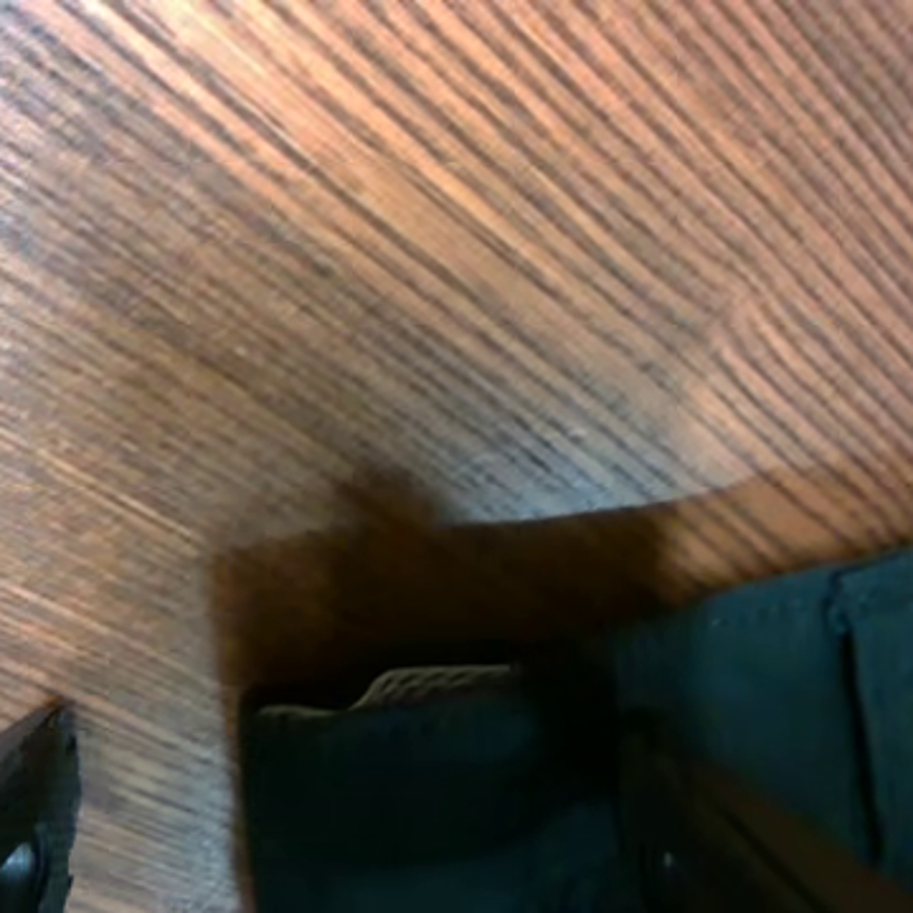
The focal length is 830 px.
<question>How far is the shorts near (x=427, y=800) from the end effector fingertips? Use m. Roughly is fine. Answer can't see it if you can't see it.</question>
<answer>0.02 meters</answer>
